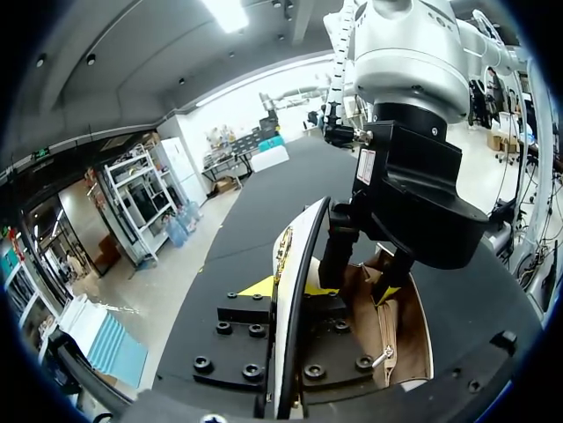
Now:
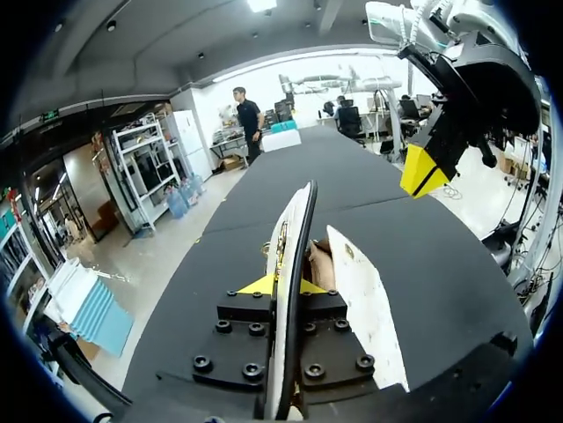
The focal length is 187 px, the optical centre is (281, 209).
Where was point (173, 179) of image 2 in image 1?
[170, 208]
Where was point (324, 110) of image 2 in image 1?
[308, 120]
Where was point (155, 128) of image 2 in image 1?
[145, 158]
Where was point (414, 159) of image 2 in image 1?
moved
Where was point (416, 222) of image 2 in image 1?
hidden
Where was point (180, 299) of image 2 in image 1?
[193, 325]
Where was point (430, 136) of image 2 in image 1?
moved
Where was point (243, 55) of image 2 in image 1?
[222, 77]
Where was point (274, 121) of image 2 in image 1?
[260, 138]
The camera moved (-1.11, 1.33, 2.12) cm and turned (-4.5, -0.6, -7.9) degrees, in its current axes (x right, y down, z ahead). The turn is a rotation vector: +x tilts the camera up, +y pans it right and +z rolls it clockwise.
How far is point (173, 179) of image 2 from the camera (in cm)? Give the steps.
In image 1: (170, 208)
Lens distortion: too large to triangulate
Depth ~ 387.1 cm
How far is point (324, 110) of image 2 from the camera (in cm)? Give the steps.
In image 1: (308, 120)
Lens distortion: too large to triangulate
Depth ~ 467.0 cm
